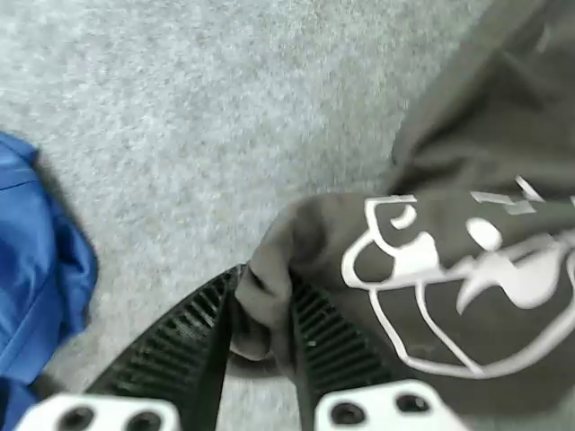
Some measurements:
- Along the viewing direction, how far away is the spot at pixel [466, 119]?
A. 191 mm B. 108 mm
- A
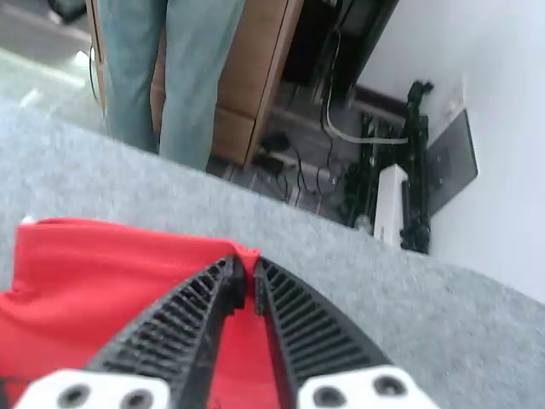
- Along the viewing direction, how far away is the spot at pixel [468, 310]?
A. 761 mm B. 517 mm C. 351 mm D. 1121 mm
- C
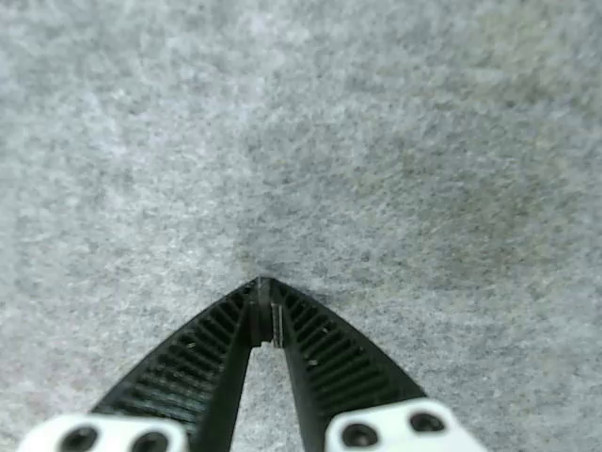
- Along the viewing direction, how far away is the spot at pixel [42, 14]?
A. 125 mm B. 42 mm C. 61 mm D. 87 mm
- D
